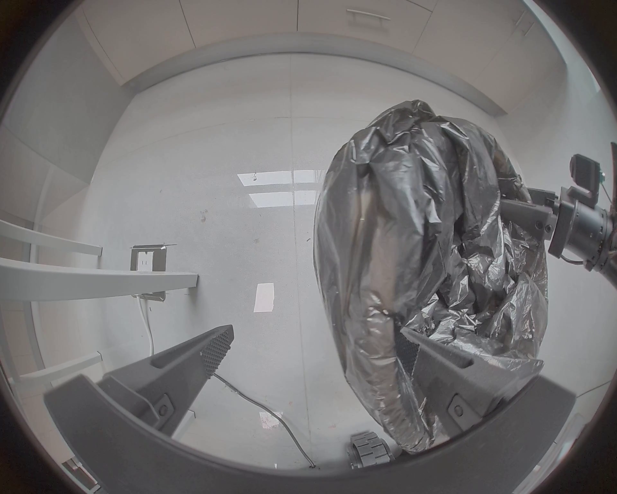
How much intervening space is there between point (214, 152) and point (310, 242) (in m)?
0.309

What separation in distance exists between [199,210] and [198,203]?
0.017 m

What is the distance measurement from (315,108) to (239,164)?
257 mm

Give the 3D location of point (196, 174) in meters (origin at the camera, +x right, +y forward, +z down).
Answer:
(-0.254, 0.317, -0.165)

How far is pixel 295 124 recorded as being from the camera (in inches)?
13.80

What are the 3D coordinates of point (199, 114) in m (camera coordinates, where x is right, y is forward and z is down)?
(-0.312, 0.346, -0.383)

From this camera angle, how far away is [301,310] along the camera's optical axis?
0.942 feet

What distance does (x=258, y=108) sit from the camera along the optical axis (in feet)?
1.165

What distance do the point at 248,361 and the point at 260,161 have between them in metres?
0.403

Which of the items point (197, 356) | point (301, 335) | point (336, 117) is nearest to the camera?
point (197, 356)

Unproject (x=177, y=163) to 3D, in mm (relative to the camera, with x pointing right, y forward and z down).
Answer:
(-321, 319, -206)

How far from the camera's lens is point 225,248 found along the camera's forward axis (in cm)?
29.6

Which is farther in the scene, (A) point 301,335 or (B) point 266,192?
(B) point 266,192

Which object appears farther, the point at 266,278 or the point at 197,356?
the point at 266,278

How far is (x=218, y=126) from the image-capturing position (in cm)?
34.1

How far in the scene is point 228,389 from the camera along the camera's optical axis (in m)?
0.249

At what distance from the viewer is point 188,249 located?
29.1 centimetres

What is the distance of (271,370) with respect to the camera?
10.40 inches

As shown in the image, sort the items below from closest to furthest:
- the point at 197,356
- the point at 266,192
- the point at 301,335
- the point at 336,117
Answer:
1. the point at 197,356
2. the point at 301,335
3. the point at 266,192
4. the point at 336,117

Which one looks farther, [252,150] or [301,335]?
[252,150]

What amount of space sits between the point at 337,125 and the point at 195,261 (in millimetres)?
452

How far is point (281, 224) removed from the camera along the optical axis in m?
0.310

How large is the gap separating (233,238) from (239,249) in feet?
0.077
